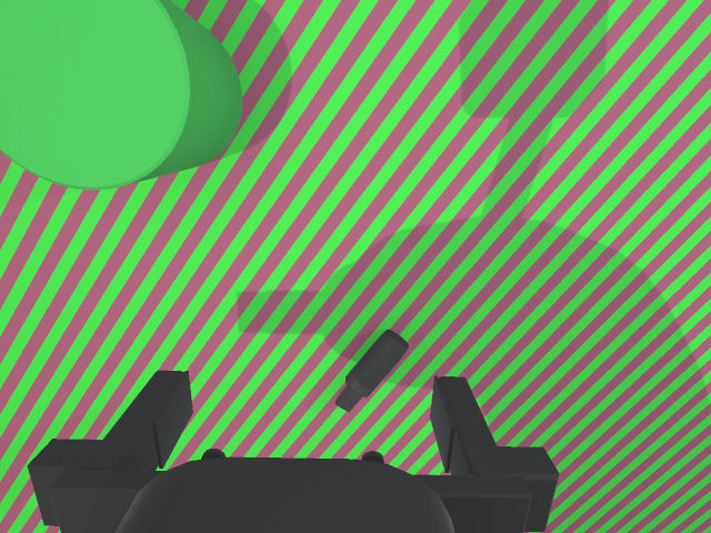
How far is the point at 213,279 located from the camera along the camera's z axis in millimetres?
187

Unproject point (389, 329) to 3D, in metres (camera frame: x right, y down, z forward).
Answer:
(0.016, 0.030, 0.198)

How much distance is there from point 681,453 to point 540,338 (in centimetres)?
11.7

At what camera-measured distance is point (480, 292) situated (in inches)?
7.65

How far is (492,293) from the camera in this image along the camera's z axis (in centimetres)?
19.5

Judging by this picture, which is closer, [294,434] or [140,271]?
[140,271]

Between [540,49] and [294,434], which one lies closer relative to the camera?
[540,49]

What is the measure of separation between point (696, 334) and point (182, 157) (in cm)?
24.6

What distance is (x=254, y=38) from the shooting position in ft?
0.516

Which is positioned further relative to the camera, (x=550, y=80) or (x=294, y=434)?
(x=294, y=434)

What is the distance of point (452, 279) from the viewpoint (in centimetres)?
19.2

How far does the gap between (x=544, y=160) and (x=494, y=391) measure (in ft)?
0.379

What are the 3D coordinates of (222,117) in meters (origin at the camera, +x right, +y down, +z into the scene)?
(-0.045, -0.051, 0.140)

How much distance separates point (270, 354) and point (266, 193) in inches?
3.05

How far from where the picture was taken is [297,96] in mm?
164

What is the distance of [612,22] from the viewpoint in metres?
0.161

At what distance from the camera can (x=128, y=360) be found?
19.8 centimetres
